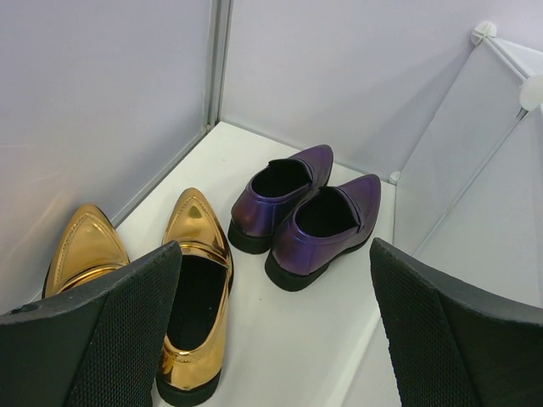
Relative to the gripper, the gold loafer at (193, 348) is on the left.
Since the purple shoe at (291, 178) won't move, the gold loafer must go to the right in the image to meet it.
The vertical direction in the picture that takes the purple shoe to the gold loafer is down.
versus the purple shoe, the gold loafer in camera depth: closer
